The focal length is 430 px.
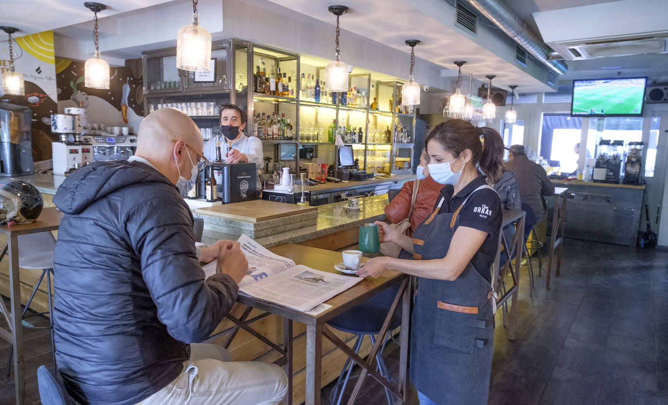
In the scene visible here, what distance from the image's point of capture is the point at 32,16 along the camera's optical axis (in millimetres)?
4070

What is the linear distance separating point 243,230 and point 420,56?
415cm

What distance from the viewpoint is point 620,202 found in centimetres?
702

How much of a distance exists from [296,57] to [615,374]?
4.64 meters

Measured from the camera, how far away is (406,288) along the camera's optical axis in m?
1.89

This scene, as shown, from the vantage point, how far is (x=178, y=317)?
1154 mm

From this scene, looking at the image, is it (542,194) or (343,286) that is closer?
(343,286)

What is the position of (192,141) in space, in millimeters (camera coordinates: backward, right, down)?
(-1472, -487, -212)

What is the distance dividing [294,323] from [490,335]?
3.51 ft

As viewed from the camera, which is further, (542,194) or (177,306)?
(542,194)

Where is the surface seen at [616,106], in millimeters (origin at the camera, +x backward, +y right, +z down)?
(-7691, 5091, -1741)

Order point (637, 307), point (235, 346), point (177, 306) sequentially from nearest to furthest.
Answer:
point (177, 306) → point (235, 346) → point (637, 307)

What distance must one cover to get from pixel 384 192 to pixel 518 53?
286cm

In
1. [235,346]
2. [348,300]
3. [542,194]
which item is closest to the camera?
[348,300]

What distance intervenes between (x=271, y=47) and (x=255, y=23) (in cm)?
45

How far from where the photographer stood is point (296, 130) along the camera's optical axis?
5695mm

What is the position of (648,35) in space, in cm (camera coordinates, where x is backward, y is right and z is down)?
(-457, 337, -180)

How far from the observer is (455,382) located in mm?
1750

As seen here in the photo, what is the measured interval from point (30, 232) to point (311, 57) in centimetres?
428

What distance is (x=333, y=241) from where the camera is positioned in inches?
110

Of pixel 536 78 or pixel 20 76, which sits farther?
pixel 536 78

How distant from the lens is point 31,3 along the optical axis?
12.0 ft

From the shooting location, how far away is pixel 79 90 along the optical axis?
19.7 ft
